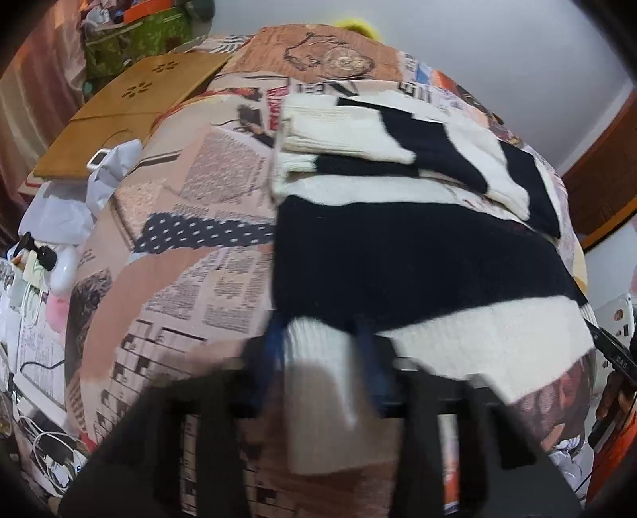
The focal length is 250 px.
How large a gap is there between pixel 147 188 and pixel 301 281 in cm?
18.0

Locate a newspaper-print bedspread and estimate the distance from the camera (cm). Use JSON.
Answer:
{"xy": [223, 179], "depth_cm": 20.3}

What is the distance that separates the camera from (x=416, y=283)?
132mm

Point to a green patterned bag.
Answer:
[135,40]

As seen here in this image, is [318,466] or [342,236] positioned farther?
[342,236]

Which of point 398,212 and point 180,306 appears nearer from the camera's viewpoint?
point 180,306

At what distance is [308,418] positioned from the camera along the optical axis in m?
0.091

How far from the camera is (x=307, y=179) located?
203mm

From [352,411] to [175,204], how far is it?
0.663 ft

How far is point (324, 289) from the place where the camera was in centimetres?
13.0

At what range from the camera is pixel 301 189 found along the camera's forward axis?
19.5 centimetres

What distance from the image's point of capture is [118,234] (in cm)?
16.2

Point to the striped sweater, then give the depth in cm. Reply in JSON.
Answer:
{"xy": [418, 255], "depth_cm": 14.4}

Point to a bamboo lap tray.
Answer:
(131,107)

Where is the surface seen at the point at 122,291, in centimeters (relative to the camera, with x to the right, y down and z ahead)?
(-14.9, 2.6, 14.0)

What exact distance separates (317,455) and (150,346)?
119 millimetres

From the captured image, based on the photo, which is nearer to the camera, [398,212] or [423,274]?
[423,274]

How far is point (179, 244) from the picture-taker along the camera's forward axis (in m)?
0.167

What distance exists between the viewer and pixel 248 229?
182 millimetres

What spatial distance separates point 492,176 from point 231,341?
1.042 ft

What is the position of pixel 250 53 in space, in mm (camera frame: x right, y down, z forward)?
(-162, -483, 413)
